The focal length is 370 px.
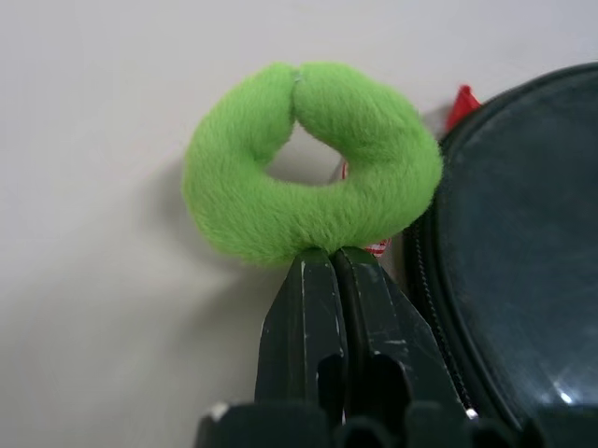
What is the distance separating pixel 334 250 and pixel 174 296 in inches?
2.39

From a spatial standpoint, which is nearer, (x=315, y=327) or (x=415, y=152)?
(x=315, y=327)

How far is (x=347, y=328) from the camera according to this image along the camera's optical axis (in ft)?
0.219

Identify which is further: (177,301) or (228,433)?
(177,301)

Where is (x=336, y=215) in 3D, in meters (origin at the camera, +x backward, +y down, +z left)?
(-0.094, -0.003, -0.010)

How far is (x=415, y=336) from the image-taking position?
0.064 m

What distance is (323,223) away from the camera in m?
0.093

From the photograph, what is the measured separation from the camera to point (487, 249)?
11.7 cm

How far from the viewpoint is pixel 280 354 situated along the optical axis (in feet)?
0.206

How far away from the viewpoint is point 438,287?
0.108 meters

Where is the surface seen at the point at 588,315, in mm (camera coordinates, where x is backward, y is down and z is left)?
(-111, 27, -88)

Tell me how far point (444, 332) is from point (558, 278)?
0.150 ft

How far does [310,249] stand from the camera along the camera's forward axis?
0.304 ft

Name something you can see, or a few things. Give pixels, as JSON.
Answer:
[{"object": "fuzzy green ring", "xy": [312, 163]}]

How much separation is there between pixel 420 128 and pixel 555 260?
6.6 centimetres

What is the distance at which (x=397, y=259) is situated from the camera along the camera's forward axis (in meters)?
0.124

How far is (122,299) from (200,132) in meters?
0.065
